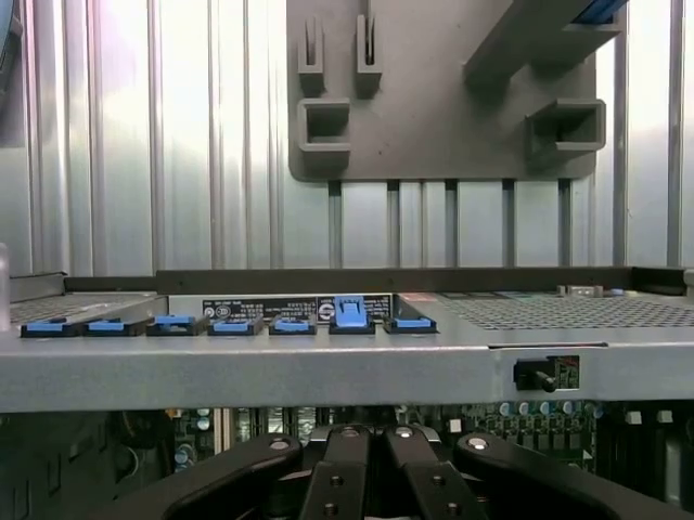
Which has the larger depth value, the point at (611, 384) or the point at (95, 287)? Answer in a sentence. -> From the camera's viewpoint, the farther of the point at (611, 384) and the point at (95, 287) is the point at (95, 287).
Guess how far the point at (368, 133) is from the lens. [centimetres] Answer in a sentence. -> Measured from the camera, the point at (368, 133) is 28.2 centimetres away.
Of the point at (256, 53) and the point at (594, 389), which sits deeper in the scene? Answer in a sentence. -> Of the point at (256, 53) and the point at (594, 389), the camera is farther from the point at (256, 53).
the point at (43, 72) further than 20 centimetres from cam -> Yep
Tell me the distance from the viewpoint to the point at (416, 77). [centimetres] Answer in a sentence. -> From the look of it, the point at (416, 77) is 28.2 centimetres from the camera.
